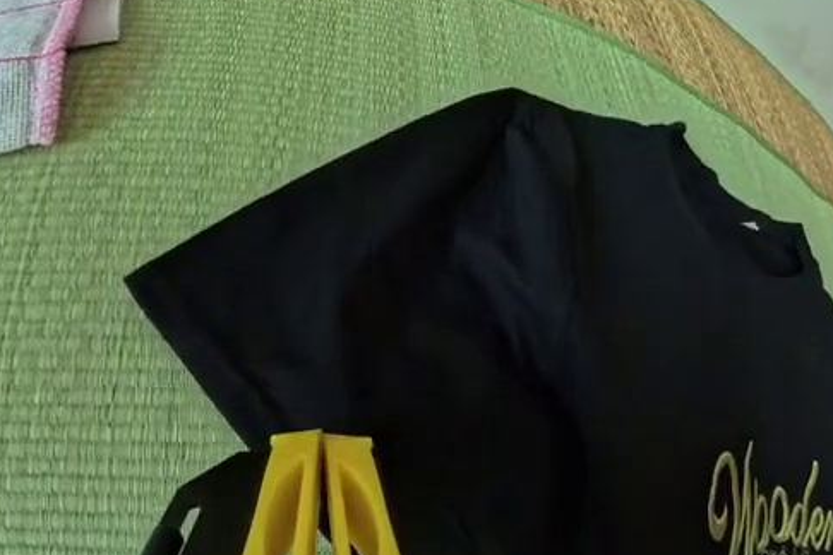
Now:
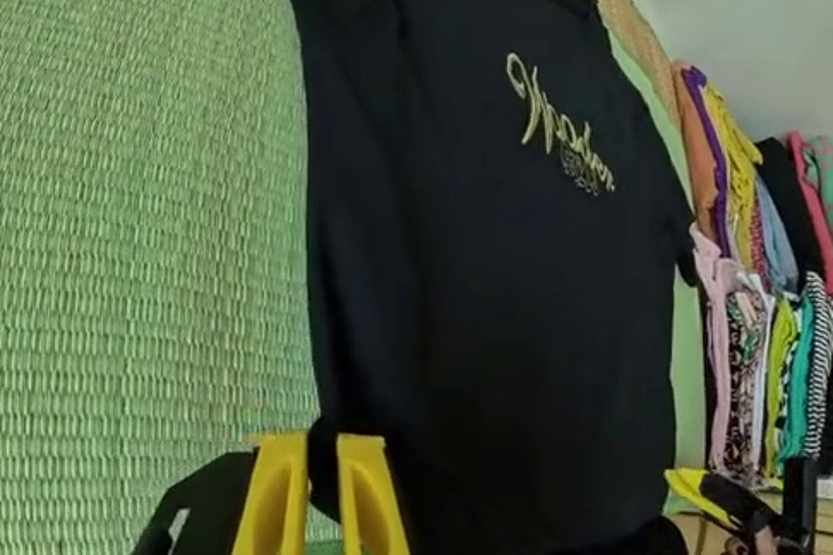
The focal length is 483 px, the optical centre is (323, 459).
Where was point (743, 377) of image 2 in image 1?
out of view
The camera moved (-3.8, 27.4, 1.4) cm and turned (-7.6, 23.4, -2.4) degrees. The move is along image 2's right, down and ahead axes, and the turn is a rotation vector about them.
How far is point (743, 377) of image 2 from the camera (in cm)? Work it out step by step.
Match in image 1: out of view, so can't triangulate
Estimated depth ≈ 68.2 cm
